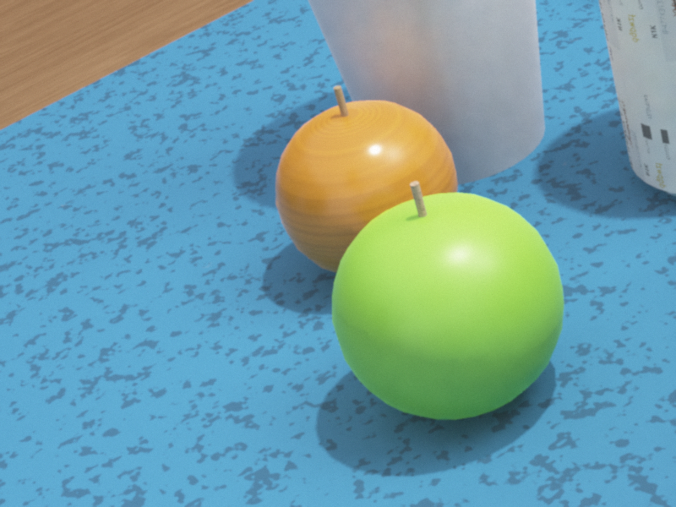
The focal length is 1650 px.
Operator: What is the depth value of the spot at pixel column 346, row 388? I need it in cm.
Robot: 50 centimetres.
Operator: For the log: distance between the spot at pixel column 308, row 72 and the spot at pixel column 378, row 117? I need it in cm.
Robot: 19 centimetres.
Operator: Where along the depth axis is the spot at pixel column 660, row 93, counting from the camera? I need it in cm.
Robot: 51 centimetres.
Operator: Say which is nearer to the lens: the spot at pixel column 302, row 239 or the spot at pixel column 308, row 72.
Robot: The spot at pixel column 302, row 239.
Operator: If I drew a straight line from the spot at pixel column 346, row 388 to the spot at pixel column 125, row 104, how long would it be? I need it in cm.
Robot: 27 centimetres.
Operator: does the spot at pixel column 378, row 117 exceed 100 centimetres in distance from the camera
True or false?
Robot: False.
